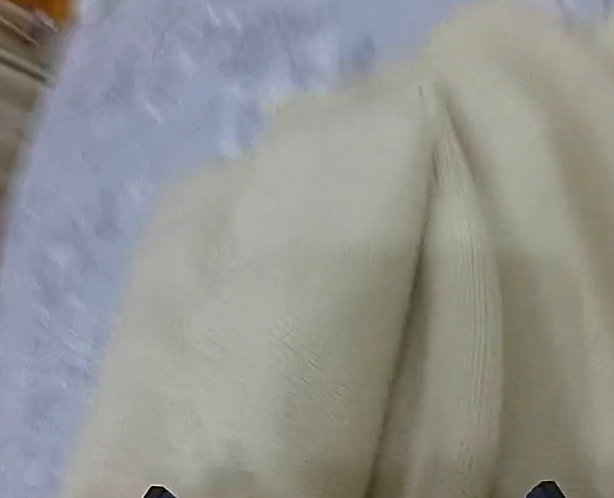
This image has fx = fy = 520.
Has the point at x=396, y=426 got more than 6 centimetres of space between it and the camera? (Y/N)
Y

